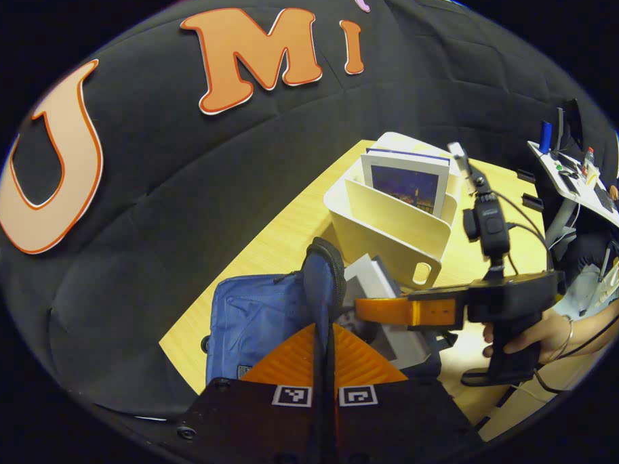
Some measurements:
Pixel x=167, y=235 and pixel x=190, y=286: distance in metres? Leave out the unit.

0.166

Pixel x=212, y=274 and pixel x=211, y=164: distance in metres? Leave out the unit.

0.299

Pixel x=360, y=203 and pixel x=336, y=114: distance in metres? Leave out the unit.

0.390

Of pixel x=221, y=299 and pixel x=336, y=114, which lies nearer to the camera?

pixel x=221, y=299

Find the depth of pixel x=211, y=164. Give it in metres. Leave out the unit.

0.366

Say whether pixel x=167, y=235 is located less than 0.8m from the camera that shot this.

Yes.

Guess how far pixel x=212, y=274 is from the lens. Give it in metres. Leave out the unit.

0.493

